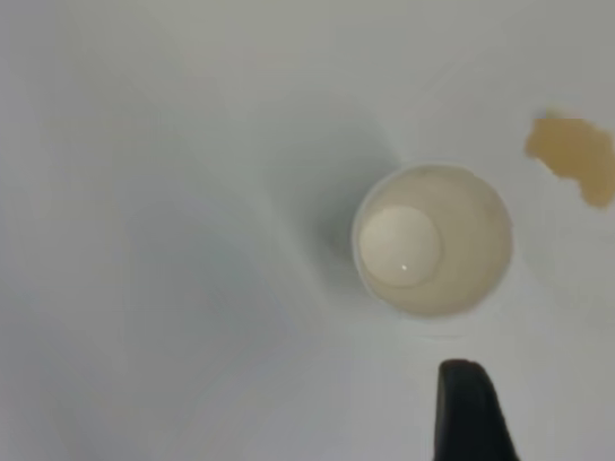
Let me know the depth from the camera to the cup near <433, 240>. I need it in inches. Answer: about 19.4 inches
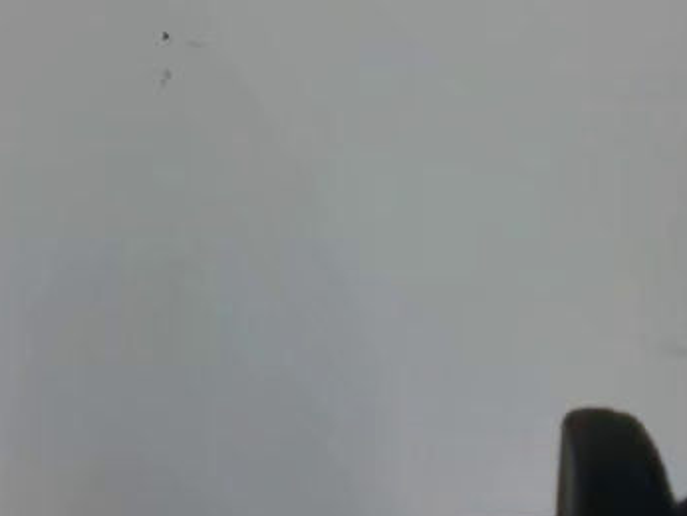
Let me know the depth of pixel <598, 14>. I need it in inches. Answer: about 22.1 inches
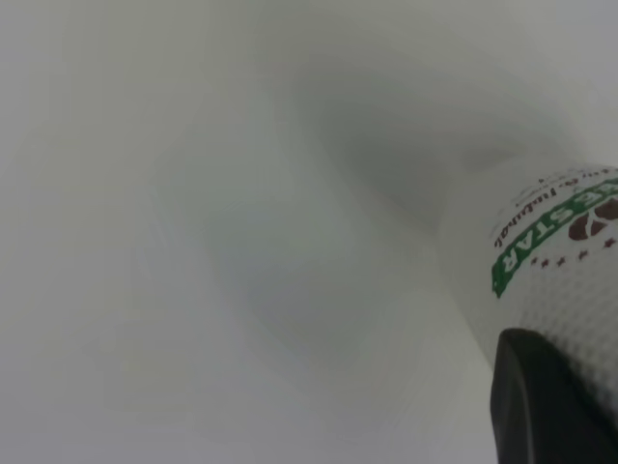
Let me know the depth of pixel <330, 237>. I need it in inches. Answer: about 11.1 inches
